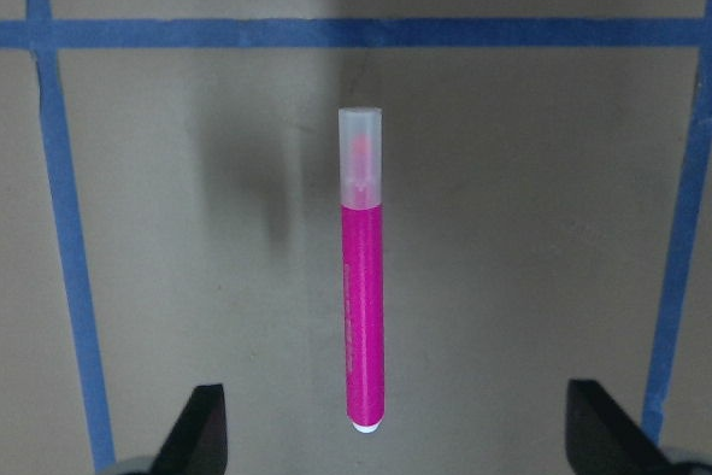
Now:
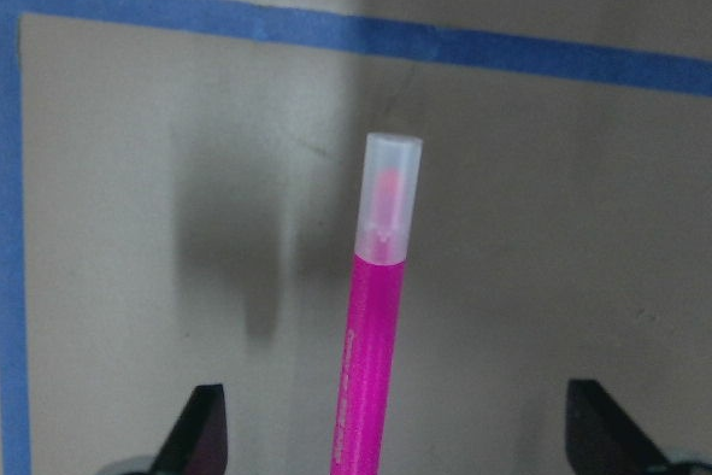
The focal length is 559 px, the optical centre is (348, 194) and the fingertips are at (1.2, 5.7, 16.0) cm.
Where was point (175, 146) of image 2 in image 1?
[191, 138]
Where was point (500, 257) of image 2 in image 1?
[456, 192]
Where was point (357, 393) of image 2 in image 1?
[358, 316]
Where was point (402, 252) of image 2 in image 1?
[378, 197]
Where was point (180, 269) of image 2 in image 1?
[207, 235]
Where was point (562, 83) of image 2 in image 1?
[483, 51]
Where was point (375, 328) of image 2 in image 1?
[365, 261]
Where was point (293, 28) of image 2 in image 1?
[270, 34]
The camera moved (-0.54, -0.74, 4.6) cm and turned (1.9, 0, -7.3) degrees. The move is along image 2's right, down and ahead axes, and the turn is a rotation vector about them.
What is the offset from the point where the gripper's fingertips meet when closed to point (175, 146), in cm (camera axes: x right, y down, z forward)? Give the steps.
In image 1: (191, 138)
Lens distortion: small
Without the rotation = (191, 138) rotated by (-1.9, 0, 7.3) degrees = (199, 137)
Shift in x = 199 − 175 = 24 px
Pixels from centre = 199 − 348 = -149 px
Depth = (focal length × move right − pixels from centre × move ahead) / shift = (559 × (-0.54) − (-149) × 4.6) / 24 = (-301.86 − (-685.4)) / 24 = 383.54 / 24 = 16.0 cm
Right of the camera = (x − centre x) × depth / focal length = (175 − 348) × 16.0 / 559 = -5.0 cm
Down from the camera = (y − centre y) × depth / focal length = (146 − 194) × 16.0 / 559 = -1.4 cm
From the fingertips = (right, down, depth) − fingertips = (-5.0, -1.4, 16.0) − (1.2, 5.7, 16.0) = (-6.2, -7.1, 0.0) cm
Between the fingers? no
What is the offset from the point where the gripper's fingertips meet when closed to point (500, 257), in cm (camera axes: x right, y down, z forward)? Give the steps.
In image 1: (456, 192)
Lens distortion: small
Without the rotation = (456, 192) rotated by (-1.9, 0, 7.3) degrees = (454, 224)
Shift in x = 454 − 500 = -46 px
Pixels from centre = 454 − 348 = 106 px
Depth = (focal length × move right − pixels from centre × move ahead) / shift = (559 × (-0.54) − 106 × 4.6) / (-46) = (-301.86 − 487.6) / (-46) = -789.46 / (-46) = 17.2 cm
Right of the camera = (x − centre x) × depth / focal length = (500 − 348) × 17.2 / 559 = 4.7 cm
Down from the camera = (y − centre y) × depth / focal length = (257 − 194) × 17.2 / 559 = 1.9 cm
From the fingertips = (right, down, depth) − fingertips = (4.7, 1.9, 17.2) − (1.2, 5.7, 16.0) = (3.5, -3.8, 1.2) cm
Between the fingers? no
